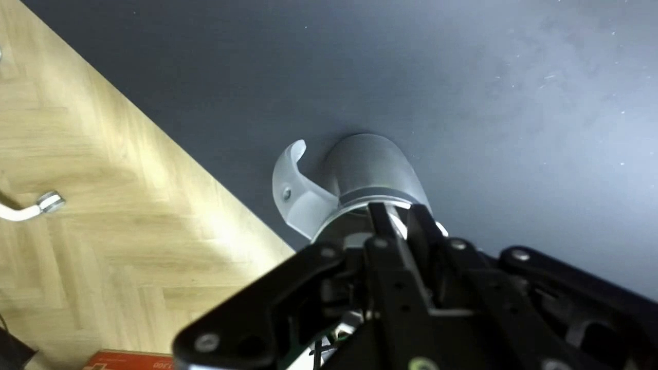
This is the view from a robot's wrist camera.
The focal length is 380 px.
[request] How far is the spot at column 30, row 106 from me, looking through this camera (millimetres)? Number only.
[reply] 1187
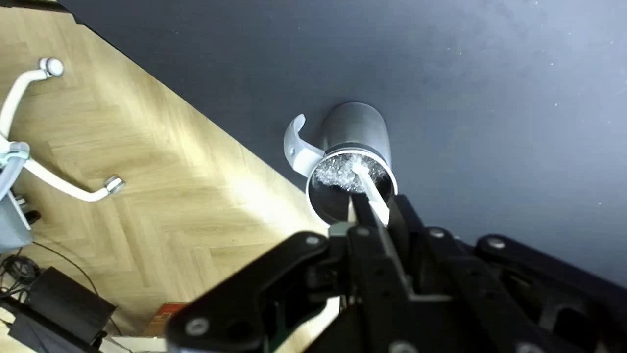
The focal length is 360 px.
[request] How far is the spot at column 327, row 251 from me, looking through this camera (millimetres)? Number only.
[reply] 121
